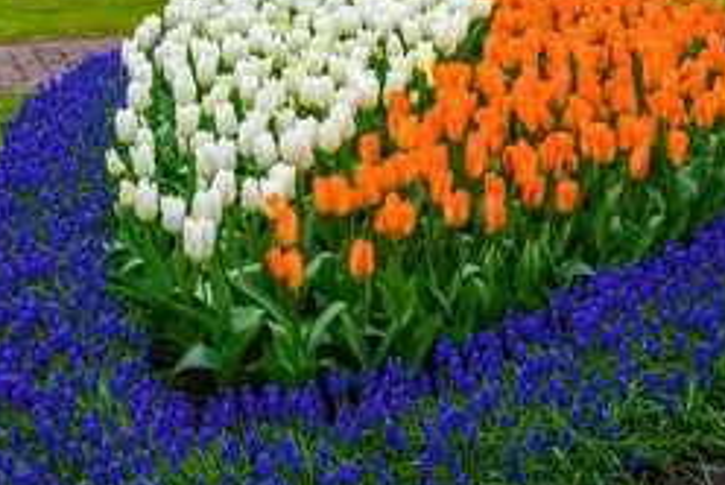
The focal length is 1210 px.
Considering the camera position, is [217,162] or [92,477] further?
[217,162]

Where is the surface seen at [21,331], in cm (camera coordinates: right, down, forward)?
(-109, 29, 379)

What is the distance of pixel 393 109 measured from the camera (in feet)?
14.2

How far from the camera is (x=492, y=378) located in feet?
11.9

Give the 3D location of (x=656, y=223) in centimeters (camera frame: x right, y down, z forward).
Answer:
(105, -7, 450)

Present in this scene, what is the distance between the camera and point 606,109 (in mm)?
5252

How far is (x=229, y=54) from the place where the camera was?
204 inches

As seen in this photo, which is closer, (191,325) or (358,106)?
(191,325)

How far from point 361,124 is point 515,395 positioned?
186cm

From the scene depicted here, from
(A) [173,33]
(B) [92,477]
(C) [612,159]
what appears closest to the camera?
(B) [92,477]

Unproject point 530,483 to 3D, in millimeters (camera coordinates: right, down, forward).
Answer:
(445, 647, 3364)

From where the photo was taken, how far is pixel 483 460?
3351 millimetres

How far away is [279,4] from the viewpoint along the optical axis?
249 inches

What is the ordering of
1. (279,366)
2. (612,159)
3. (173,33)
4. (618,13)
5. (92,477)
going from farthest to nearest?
(618,13)
(173,33)
(612,159)
(279,366)
(92,477)

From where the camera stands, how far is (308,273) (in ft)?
12.3

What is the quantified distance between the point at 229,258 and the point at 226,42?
5.27ft

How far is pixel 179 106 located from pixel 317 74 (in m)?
0.75

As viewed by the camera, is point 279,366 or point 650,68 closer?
point 279,366

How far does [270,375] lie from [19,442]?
81cm

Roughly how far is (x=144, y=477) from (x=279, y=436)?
0.36 m

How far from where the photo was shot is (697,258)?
4424 millimetres

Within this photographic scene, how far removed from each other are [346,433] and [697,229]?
6.57 feet

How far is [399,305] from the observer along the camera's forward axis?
3778 millimetres
